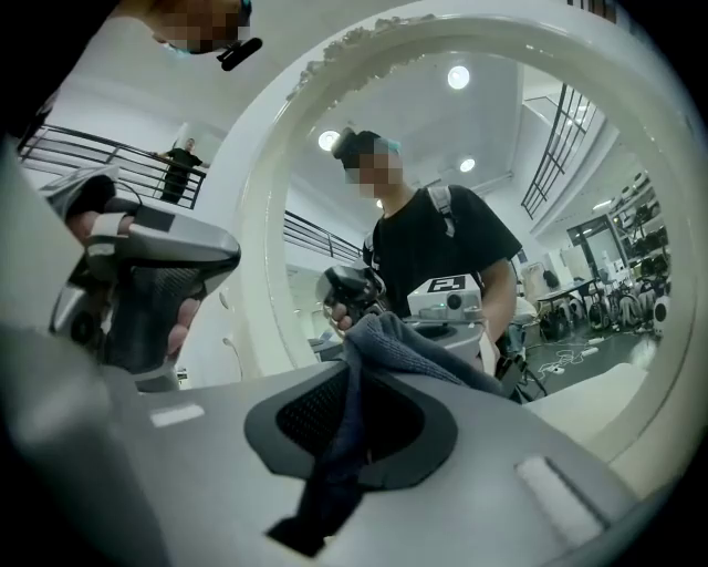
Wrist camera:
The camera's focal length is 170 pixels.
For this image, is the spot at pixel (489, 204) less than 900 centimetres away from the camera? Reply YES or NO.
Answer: YES
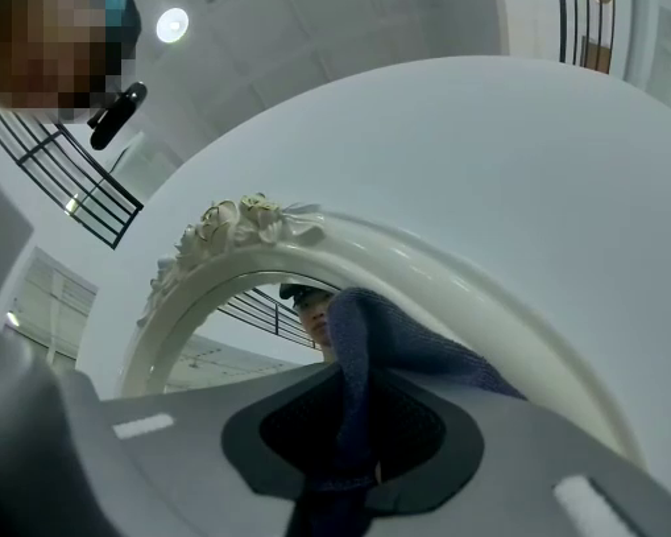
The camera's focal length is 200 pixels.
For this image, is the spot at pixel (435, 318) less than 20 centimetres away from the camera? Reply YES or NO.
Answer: YES
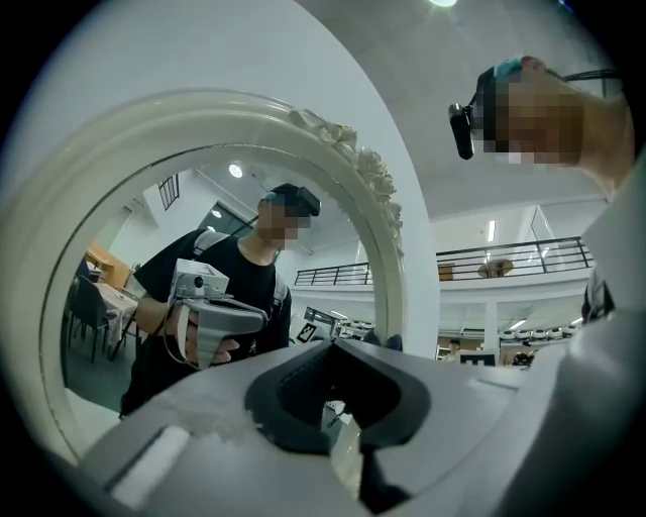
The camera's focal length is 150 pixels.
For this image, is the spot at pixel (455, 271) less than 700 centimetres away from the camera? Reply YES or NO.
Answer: YES
